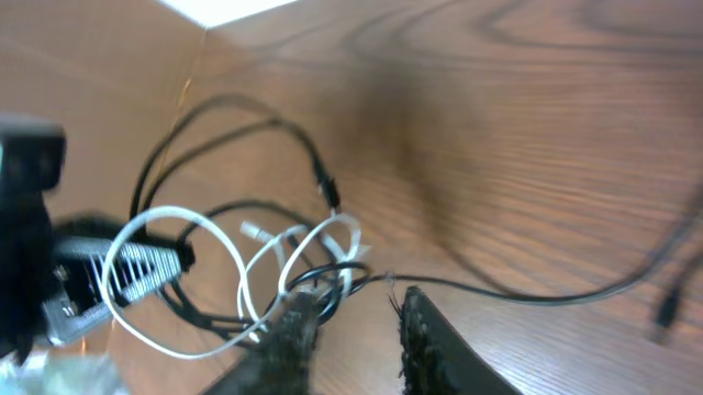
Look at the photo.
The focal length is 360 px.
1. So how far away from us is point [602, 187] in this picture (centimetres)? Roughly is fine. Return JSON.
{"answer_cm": 27}
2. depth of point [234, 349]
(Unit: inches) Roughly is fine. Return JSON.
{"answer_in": 20}
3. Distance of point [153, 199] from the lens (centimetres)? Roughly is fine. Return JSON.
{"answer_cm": 84}
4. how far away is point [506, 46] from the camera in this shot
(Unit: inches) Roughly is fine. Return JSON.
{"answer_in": 14}
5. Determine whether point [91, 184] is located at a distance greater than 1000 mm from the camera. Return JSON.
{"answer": false}
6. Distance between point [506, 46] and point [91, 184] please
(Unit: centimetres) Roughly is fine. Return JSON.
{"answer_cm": 83}
